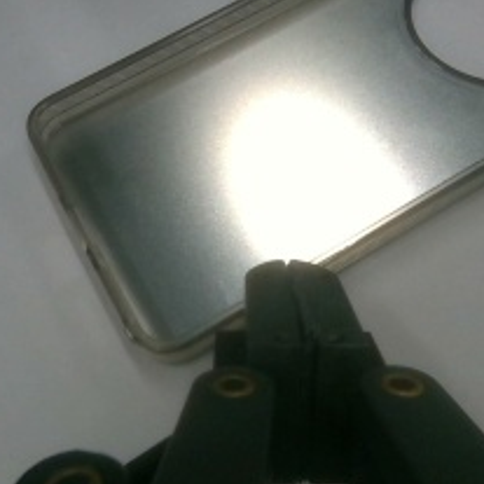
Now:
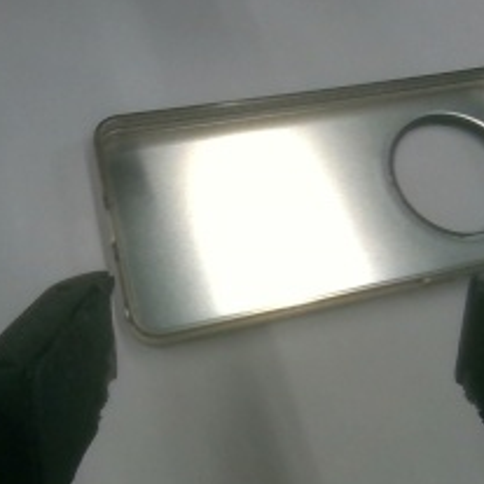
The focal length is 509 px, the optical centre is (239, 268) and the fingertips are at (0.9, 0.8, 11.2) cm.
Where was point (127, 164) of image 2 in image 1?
[83, 151]
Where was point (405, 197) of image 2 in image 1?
[446, 63]
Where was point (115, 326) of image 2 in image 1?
[124, 354]
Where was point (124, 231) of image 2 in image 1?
[99, 232]
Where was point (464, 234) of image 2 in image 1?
out of view
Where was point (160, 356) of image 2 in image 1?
[187, 373]
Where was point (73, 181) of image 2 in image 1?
[23, 192]
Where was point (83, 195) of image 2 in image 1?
[41, 208]
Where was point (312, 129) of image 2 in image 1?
[298, 28]
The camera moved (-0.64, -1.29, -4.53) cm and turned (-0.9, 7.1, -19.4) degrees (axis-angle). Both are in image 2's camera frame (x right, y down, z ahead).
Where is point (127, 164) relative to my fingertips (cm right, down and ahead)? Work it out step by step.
Same point in image 1: (83, 151)
Lens distortion: small
Without the rotation = (83, 151) rotated by (0.9, -7.1, 19.4) degrees = (64, 79)
Shift in y = 79 - 164 = -85 px
Pixels from centre = 79 - 268 = -189 px
Depth = (focal length * move down - pixels from centre * move ahead) / shift = (509 * (-1.29) - (-189) * (-4.53)) / (-85) = (-656.61 - 856.17) / (-85) = -1512.78 / (-85) = 17.8 cm
Right of the camera = (x - centre x) * depth / focal length = (127 - 239) * 17.8 / 509 = -3.9 cm
Down from the camera = (y - centre y) * depth / focal length = (164 - 268) * 17.8 / 509 = -3.6 cm
From the fingertips = (right, down, depth) - fingertips = (-3.9, -3.6, 17.8) - (0.9, 0.8, 11.2) = (-4.8, -4.4, 6.6) cm
Between the fingers? no
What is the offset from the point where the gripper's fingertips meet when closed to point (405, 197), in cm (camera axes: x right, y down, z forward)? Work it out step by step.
Same point in image 1: (446, 63)
Lens distortion: small
Without the rotation = (446, 63) rotated by (0.9, -7.1, 19.4) degrees = (432, 131)
Shift in y = 131 - 197 = -66 px
Pixels from centre = 131 - 268 = -137 px
Depth = (focal length * move down - pixels from centre * move ahead) / shift = (509 * (-1.29) - (-137) * (-4.53)) / (-66) = (-656.61 - 620.61) / (-66) = -1277.22 / (-66) = 19.4 cm
Right of the camera = (x - centre x) * depth / focal length = (405 - 239) * 19.4 / 509 = 6.3 cm
Down from the camera = (y - centre y) * depth / focal length = (197 - 268) * 19.4 / 509 = -2.7 cm
From the fingertips = (right, down, depth) - fingertips = (6.3, -2.7, 19.4) - (0.9, 0.8, 11.2) = (5.4, -3.5, 8.2) cm
Between the fingers? no
